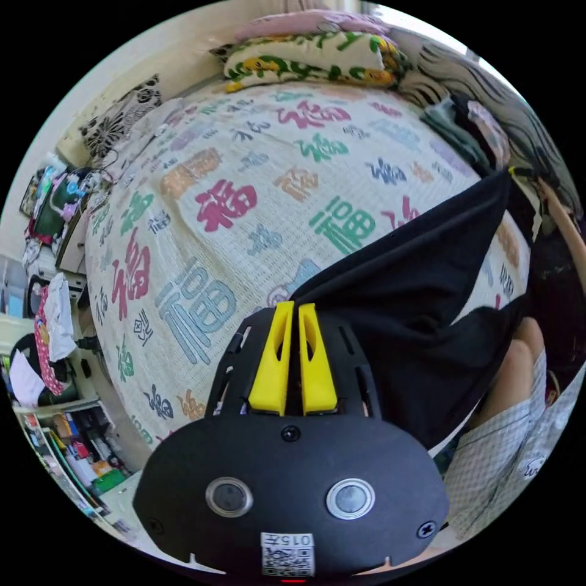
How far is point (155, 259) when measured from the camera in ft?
1.060

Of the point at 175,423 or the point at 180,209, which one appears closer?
the point at 175,423

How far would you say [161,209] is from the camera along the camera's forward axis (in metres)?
0.349

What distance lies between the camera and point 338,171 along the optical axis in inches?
12.50

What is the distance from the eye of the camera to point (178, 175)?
0.360 m

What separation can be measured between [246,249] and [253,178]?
7.29 inches

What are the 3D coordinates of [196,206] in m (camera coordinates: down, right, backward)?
(-0.220, -0.238, -0.331)

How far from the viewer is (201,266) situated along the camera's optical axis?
1.014ft

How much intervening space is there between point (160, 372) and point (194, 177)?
50.0cm

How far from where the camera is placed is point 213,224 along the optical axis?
1.049 ft

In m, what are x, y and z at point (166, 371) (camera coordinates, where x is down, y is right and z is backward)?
(0.155, -0.278, -0.283)

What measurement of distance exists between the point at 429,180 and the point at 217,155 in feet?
1.941

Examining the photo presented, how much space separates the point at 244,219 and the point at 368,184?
11.00 inches

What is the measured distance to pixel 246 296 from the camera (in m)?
0.296

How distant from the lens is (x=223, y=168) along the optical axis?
345mm

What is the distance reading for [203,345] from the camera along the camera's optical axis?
0.943 ft

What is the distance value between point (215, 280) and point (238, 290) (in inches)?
2.11

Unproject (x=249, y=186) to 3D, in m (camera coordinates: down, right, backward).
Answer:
(-0.251, -0.105, -0.328)

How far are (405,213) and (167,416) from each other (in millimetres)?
697
